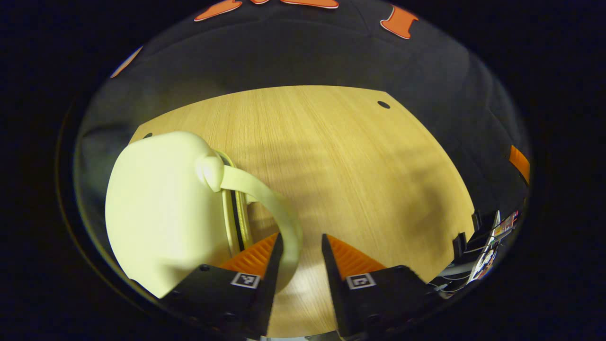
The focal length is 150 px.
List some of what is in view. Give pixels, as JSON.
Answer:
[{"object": "wooden tabletop", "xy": [341, 157]}, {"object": "pale green suitcase", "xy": [165, 213]}, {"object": "curved handle", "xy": [274, 208]}]

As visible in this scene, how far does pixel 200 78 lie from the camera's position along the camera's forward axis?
0.324m
